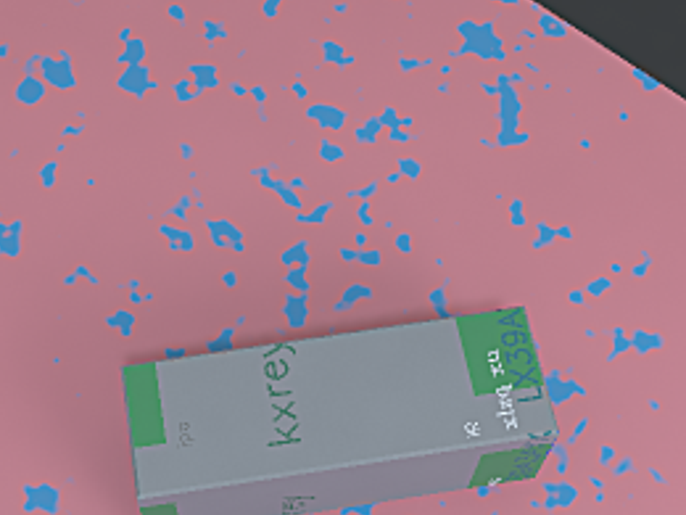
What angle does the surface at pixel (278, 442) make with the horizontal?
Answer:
0 degrees
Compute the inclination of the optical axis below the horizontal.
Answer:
62 degrees
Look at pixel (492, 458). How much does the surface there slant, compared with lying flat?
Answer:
90 degrees
